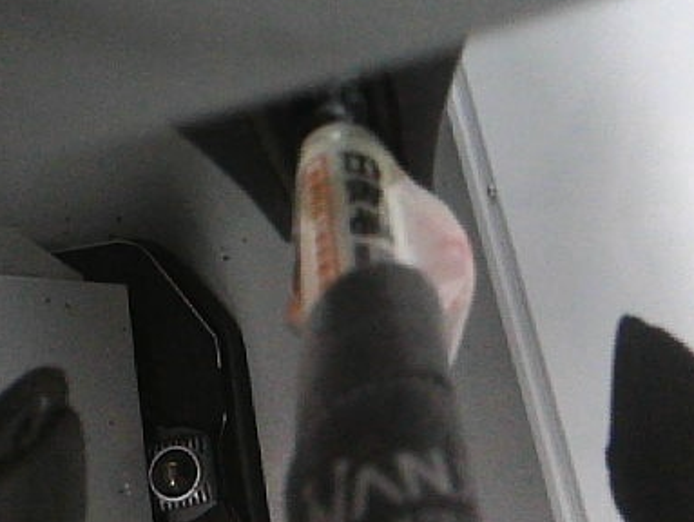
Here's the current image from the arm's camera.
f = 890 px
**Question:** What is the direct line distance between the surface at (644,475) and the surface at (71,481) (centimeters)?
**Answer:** 6.7

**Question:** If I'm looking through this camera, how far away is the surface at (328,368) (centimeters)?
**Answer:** 10.7

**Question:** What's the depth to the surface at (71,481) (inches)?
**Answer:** 4.3

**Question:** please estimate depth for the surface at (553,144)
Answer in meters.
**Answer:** 0.388

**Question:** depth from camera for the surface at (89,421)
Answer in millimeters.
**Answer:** 797

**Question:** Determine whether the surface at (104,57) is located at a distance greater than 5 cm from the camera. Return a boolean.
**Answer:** True

